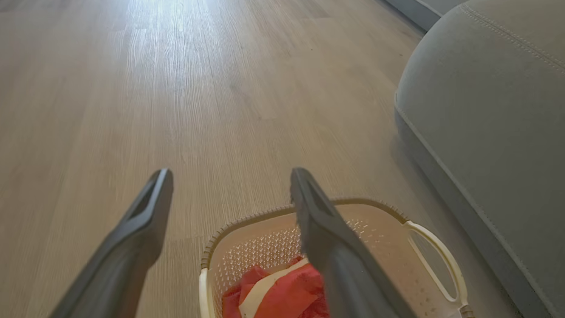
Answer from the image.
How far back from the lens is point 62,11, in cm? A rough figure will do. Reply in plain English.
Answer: Roughly 112 cm.
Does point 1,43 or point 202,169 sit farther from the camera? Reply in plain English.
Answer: My answer is point 1,43.
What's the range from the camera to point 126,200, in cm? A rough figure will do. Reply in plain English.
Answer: It's roughly 57 cm from the lens.
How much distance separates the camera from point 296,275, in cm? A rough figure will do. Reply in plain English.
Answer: Maybe 39 cm.
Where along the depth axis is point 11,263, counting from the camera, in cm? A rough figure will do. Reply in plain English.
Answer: About 47 cm from the camera.
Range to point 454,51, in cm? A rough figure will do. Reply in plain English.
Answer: Estimated at 52 cm.
